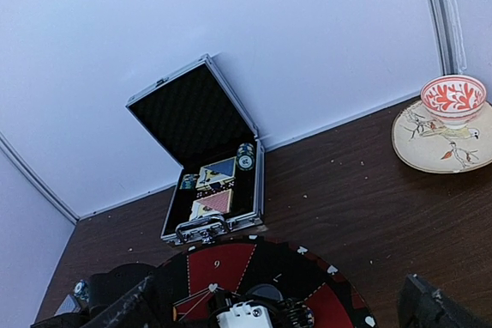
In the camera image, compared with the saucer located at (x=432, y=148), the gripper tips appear lower.
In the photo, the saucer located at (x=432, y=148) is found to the right of the gripper.
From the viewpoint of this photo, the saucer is 42.4 cm away.
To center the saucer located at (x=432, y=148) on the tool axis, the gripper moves 24.6 cm right and 8.9 cm down.
